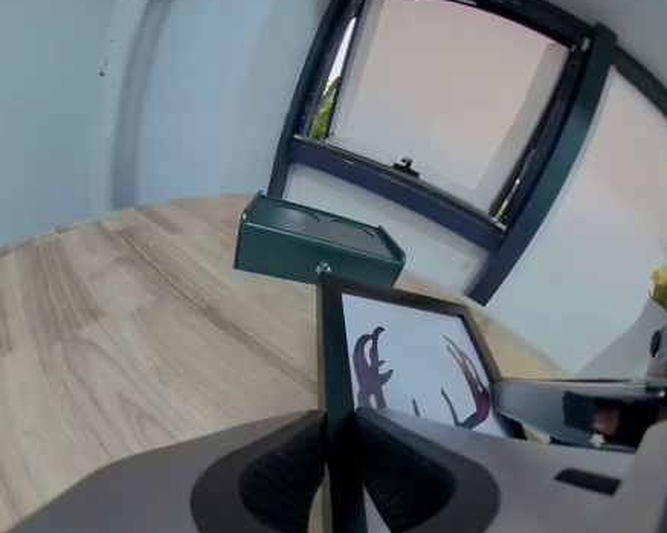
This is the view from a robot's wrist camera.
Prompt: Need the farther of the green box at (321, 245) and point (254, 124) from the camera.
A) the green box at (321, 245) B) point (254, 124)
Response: B) point (254, 124)

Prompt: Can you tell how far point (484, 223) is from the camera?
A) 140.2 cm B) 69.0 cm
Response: B) 69.0 cm

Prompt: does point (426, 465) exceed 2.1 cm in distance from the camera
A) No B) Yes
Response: B) Yes

